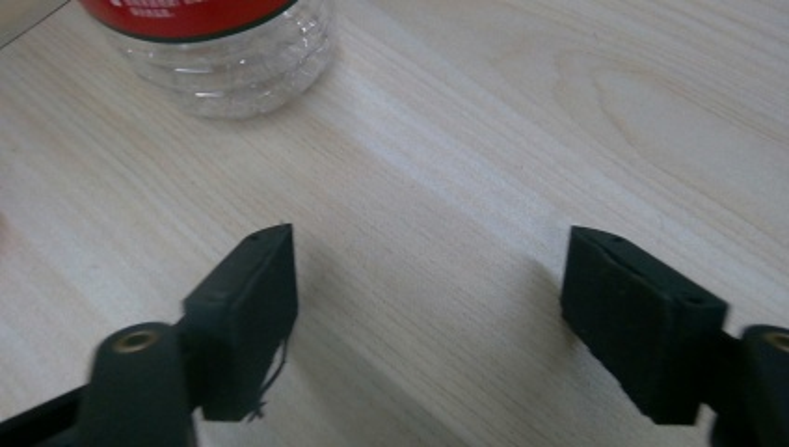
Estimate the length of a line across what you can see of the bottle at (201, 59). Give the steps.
Physical size ≈ 5.4 cm
Edges: (129, 59), (330, 59)
Size in pixels = 330 - 129 = 201 px
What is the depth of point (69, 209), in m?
0.115
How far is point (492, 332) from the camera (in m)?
0.103
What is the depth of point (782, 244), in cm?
11.1
